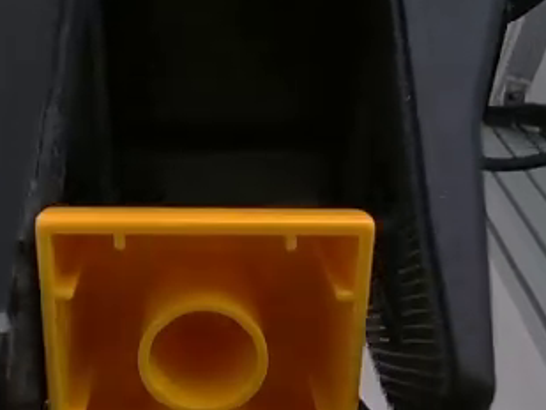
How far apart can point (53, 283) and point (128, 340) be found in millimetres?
11

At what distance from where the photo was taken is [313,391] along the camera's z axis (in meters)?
0.076

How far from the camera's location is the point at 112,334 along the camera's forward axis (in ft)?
0.233

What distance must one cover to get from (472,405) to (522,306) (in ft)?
1.777

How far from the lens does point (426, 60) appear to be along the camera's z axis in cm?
8.5

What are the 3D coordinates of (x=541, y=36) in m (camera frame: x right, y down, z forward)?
(0.308, -0.196, 0.827)

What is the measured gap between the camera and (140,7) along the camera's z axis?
115 mm

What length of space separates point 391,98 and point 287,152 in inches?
1.82

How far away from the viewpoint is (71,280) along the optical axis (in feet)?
0.218

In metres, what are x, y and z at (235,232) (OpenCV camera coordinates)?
(-0.004, 0.003, 0.066)

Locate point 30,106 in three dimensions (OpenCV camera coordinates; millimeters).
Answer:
(-28, -11, 76)

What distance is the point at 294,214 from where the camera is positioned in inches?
2.71

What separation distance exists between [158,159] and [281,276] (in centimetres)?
6.9

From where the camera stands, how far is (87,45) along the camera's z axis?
0.098 metres

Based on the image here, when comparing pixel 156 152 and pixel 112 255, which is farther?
pixel 156 152

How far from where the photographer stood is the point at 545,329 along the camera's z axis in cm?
53.5

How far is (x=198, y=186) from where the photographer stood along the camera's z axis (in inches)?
5.31

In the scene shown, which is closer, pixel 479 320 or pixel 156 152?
pixel 479 320

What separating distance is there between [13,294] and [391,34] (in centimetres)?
5.8
